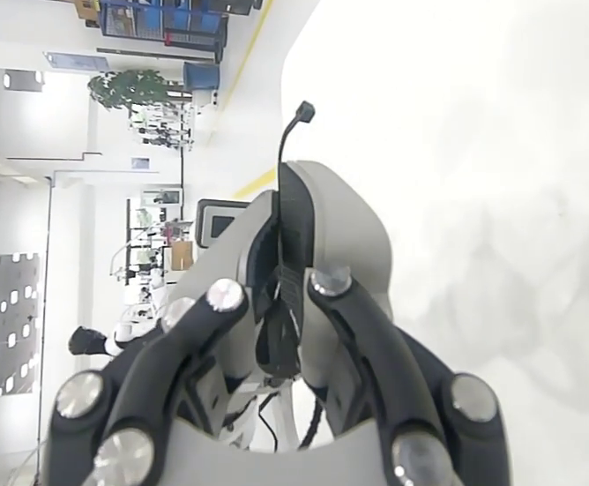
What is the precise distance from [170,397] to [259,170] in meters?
3.65

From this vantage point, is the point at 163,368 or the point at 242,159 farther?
the point at 242,159

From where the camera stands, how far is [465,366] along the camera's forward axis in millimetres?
272

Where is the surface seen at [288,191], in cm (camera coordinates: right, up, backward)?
(-0.2, 1.6, -11.1)

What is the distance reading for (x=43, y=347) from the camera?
20.929 feet

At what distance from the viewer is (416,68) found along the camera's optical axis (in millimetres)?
301

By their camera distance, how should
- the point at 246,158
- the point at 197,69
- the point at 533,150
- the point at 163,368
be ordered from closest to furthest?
the point at 163,368
the point at 533,150
the point at 246,158
the point at 197,69

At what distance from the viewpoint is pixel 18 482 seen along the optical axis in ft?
20.50

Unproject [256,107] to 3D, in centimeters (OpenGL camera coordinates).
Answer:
(-38.1, 134.8, -367.0)

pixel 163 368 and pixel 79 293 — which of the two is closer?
pixel 163 368

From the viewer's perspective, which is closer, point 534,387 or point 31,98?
point 534,387

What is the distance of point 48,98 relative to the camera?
6.04 m

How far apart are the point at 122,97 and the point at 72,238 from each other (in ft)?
8.40

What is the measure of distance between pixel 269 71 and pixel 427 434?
350.5cm

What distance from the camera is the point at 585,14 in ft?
0.58

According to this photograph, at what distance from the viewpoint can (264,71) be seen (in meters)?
3.36

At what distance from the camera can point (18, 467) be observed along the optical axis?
632.6 cm

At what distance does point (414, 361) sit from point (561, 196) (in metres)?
0.17

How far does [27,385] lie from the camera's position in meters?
6.38

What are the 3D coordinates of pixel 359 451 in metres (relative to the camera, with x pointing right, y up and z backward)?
(0.010, -0.032, -0.069)

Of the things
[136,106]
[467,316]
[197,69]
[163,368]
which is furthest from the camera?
[136,106]

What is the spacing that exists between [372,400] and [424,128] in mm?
264
